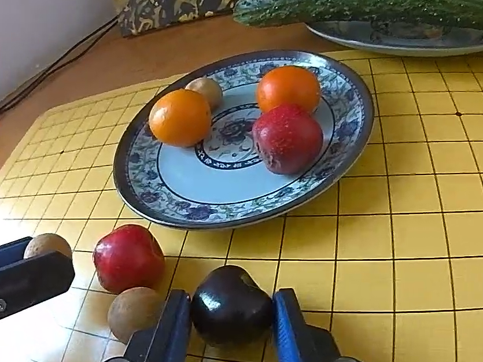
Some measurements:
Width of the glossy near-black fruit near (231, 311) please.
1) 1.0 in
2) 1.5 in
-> 1
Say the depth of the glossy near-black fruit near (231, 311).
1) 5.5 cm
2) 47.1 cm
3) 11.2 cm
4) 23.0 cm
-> 3
